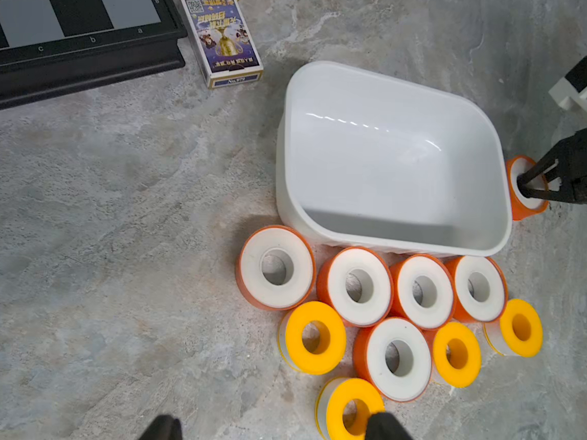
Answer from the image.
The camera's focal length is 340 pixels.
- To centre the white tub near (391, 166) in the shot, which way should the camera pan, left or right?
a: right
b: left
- a
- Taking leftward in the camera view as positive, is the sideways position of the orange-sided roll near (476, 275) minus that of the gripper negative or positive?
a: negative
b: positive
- a
